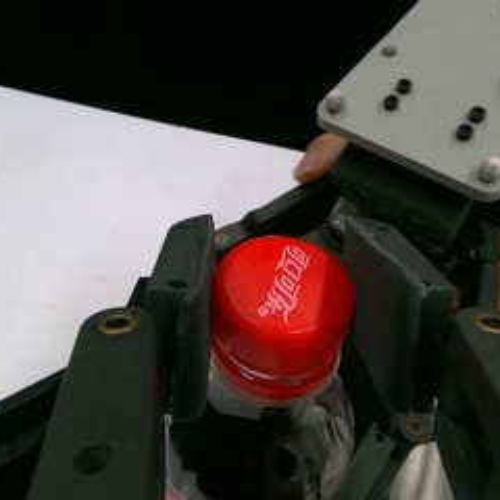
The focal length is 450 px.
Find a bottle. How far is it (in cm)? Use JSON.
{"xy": [276, 421], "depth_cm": 13.0}
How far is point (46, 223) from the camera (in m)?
0.398
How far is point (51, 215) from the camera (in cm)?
40.7
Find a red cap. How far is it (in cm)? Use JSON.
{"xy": [282, 303], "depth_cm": 9.8}
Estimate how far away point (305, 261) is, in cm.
10.7
